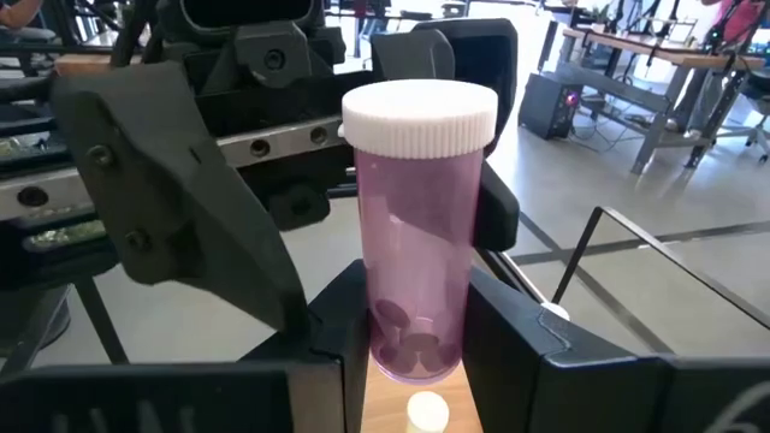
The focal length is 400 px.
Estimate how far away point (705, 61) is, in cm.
280.1
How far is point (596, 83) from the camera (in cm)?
344.0
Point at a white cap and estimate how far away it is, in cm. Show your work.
Position in the image: (424, 413)
Endpoints: (407, 411), (449, 411)
Size in pixels = 449 - 407 = 42 px
Real size ≈ 2.7 cm
Distance = focal length × real size / size in pixels = 400 × 2.7 / 42 = 25.7 cm
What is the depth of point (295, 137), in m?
0.13
